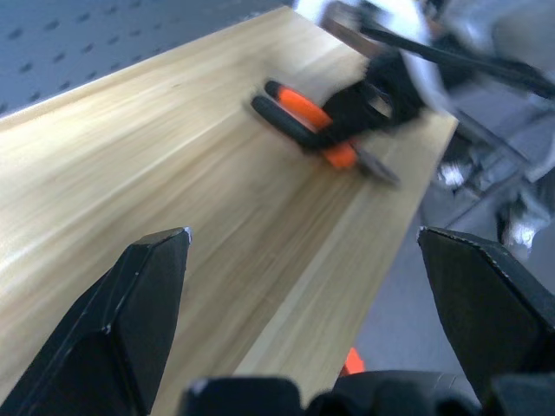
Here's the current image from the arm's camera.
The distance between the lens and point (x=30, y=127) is 243 mm.
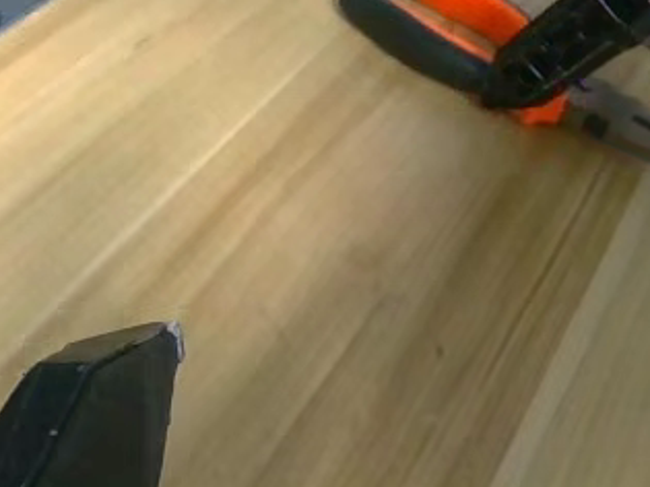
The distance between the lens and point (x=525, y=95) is 311 mm.
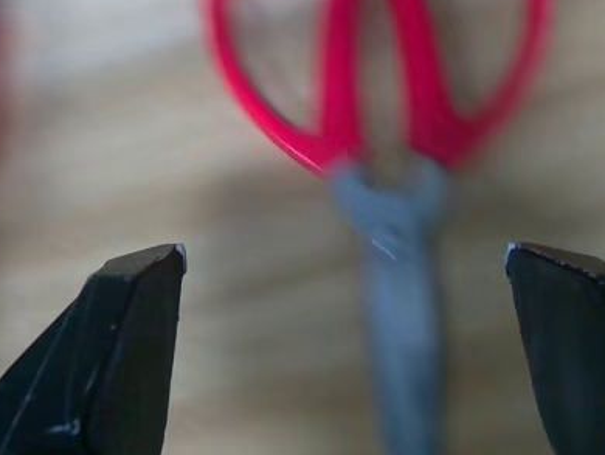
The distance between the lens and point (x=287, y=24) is 162 mm.
